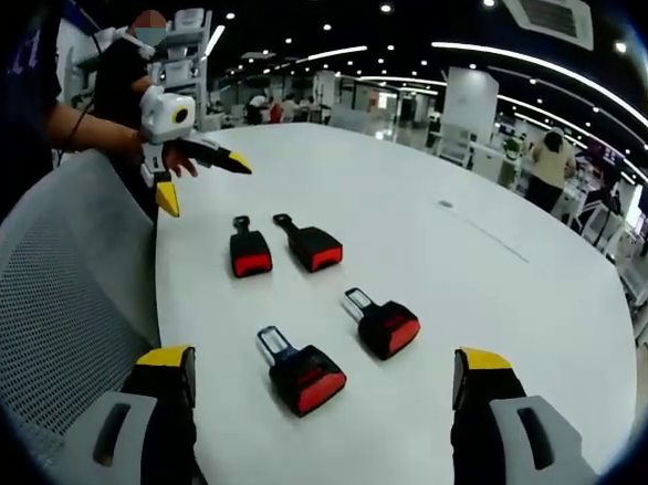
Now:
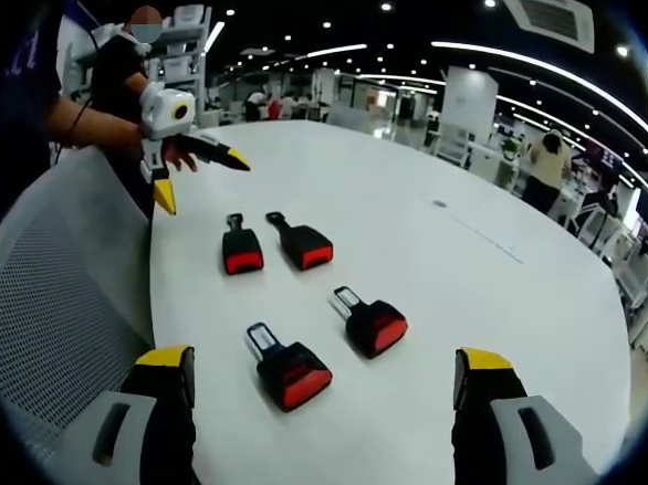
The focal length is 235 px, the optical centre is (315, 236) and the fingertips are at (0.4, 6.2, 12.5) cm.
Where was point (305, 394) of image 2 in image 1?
[320, 398]
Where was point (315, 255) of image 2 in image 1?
[324, 257]
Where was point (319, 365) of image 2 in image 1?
[333, 367]
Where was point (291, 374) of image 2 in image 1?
[305, 378]
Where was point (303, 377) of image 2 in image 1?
[318, 380]
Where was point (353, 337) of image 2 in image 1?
[366, 339]
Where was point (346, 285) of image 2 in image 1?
[357, 287]
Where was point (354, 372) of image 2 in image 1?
[368, 375]
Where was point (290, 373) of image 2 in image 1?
[304, 377]
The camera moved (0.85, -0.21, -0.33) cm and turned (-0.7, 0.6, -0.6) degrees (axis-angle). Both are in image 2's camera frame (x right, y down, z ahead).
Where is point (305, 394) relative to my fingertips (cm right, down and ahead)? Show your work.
Same point in image 1: (320, 398)
Lens distortion: too large to triangulate
Depth ≈ 15.6 cm
Right of the camera ≈ -0.8 cm
Down from the camera ≈ 12.6 cm
From the fingertips = (right, down, depth) − fingertips = (-0.8, 12.6, 15.6) − (0.4, 6.2, 12.5) = (-1.2, 6.4, 3.1) cm
If I closed now, would that point be between the fingertips? no
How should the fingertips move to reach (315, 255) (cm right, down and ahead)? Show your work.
Same point in image 1: (324, 257)
Lens distortion: small
With the camera's turn undone = (324, 257) rotated by (0.7, -0.6, 0.6) degrees = (321, 254)
Shift in x = 321 − 315 = 6 px, too small to triangulate
Depth ≈ 29.6 cm
Right of the camera = (x − centre x) × depth / focal length = (315 − 315) × 29.6 / 235 = 0.0 cm
Down from the camera = (y − centre y) × depth / focal length = (255 − 236) × 29.6 / 235 = 2.4 cm
From the fingertips = (right, down, depth) − fingertips = (0.0, 2.4, 29.6) − (0.4, 6.2, 12.5) = (-0.4, -3.8, 17.1) cm
If I closed now, would that point be between the fingertips? no
